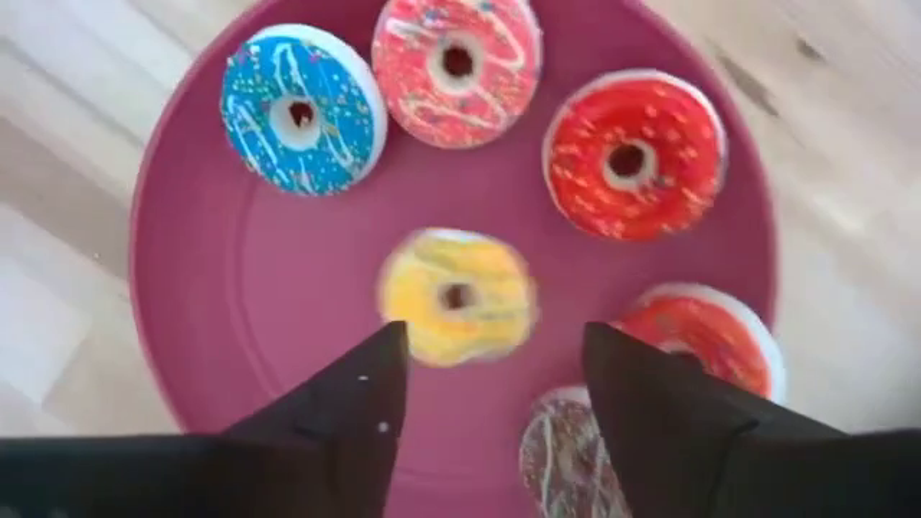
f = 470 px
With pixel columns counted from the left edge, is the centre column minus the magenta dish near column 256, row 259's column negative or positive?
positive
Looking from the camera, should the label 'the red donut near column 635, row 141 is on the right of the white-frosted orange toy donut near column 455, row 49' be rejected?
no
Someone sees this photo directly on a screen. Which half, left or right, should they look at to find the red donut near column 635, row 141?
right
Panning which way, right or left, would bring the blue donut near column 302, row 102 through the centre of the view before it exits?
left
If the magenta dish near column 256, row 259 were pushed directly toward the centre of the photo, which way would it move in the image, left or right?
right
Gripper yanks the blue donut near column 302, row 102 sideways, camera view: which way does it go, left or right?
right
